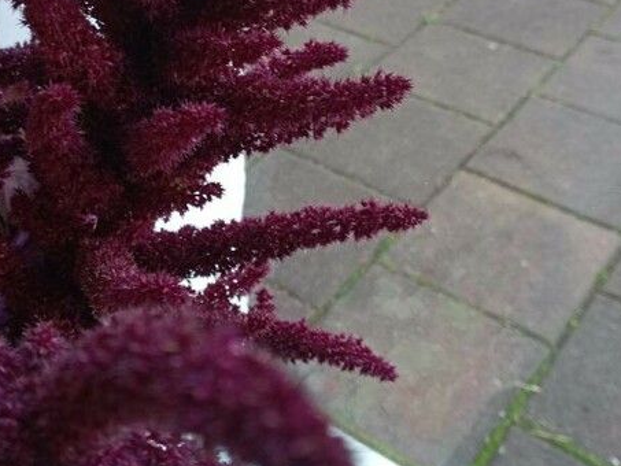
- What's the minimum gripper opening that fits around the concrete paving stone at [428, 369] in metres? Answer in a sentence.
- Width-wise, the concrete paving stone at [428, 369] comes in at 0.28 meters.
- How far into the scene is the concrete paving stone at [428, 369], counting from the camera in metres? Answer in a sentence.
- From the lens, the concrete paving stone at [428, 369] is about 2.02 meters away.
